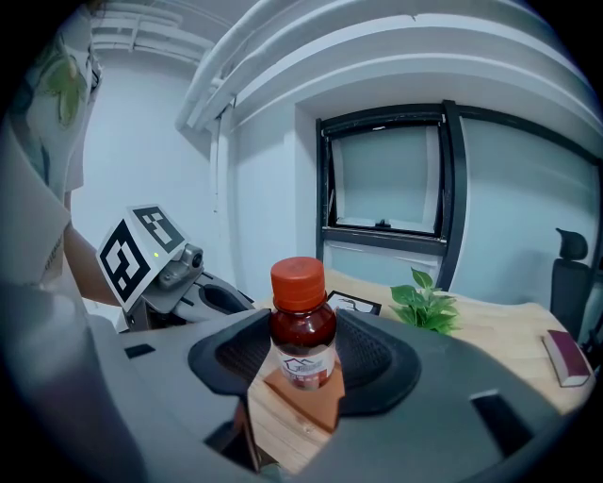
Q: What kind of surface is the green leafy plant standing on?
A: A light wooden table
Q: Which one is more distant from the lens: the spot at pixel x=211, y=231 or the bottle seen at x=302, y=325?
A: spot at pixel x=211, y=231
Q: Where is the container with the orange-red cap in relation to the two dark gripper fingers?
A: Between the gripper fingers
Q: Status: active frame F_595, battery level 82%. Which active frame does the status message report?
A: The active frame is F_595.
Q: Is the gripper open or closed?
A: Closed
